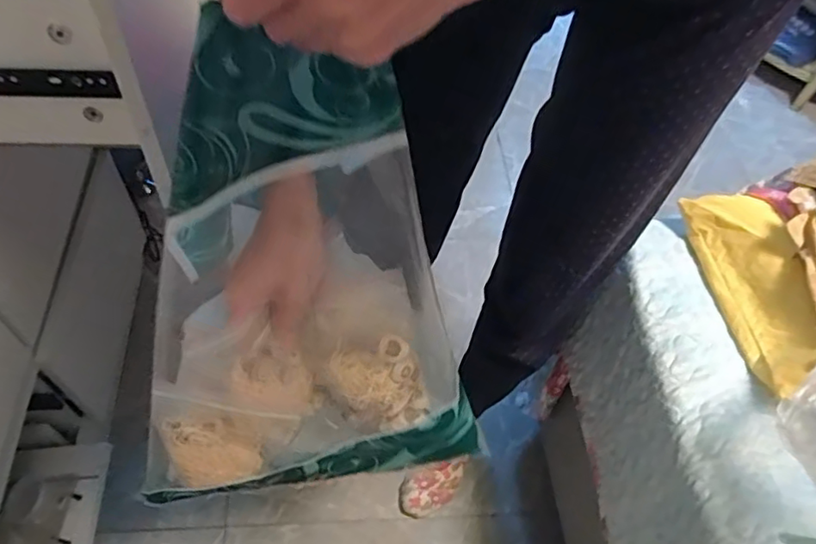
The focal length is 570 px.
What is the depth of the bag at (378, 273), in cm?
40.8
